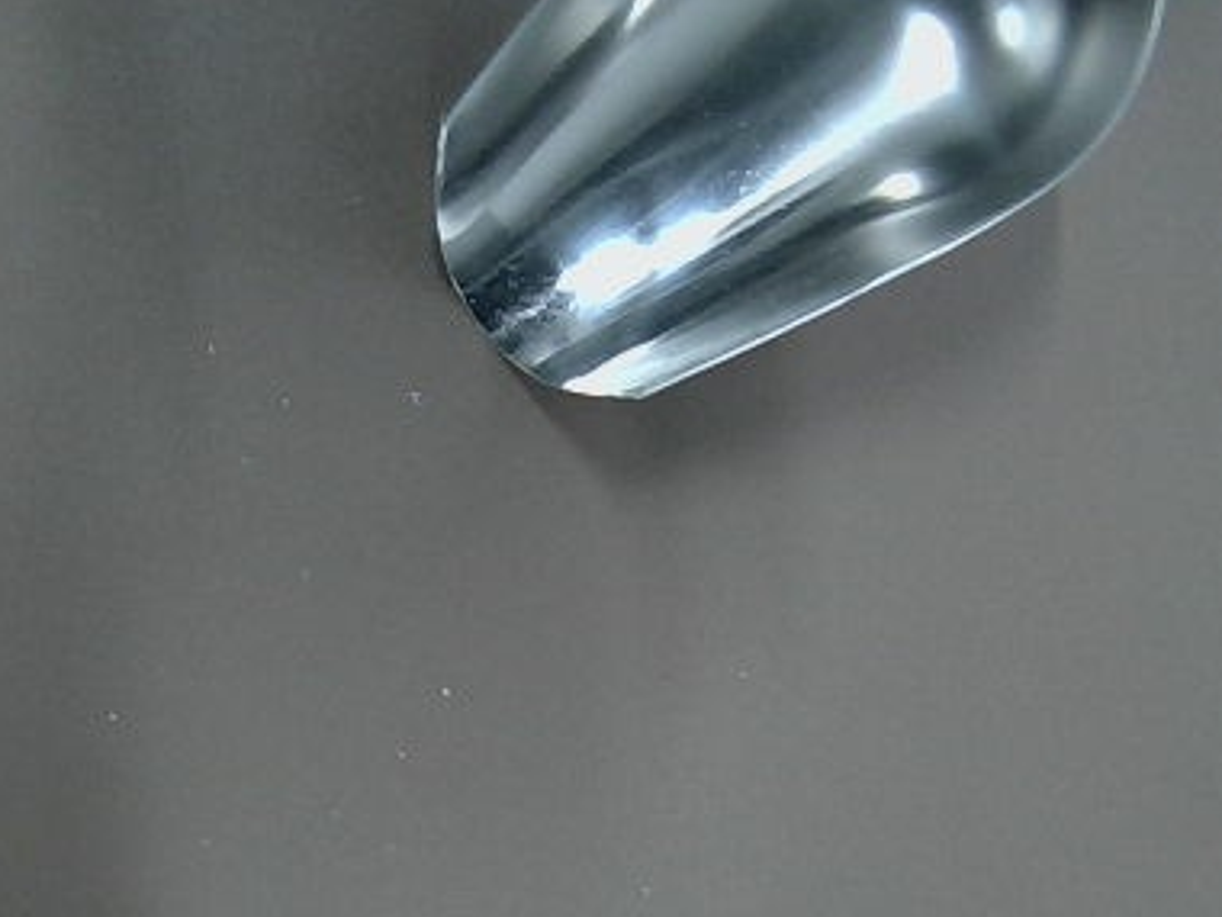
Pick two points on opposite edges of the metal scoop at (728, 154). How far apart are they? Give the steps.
Real span ≈ 12.6 cm
Edge pixels: (438, 154), (1085, 154)
Span in the image = 1085 - 438 = 647 px
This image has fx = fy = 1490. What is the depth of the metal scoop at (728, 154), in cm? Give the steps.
Depth = focal length · real span / span in the image = 1490 · 12.6 / 647 = 29.0 cm
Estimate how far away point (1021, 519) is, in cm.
32.8
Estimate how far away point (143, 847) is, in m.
0.32
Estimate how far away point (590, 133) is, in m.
0.30
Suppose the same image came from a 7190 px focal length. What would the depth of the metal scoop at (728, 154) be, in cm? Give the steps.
Depth = focal length · real span / span in the image = 7190 · 12.6 / 647 = 140.0 cm
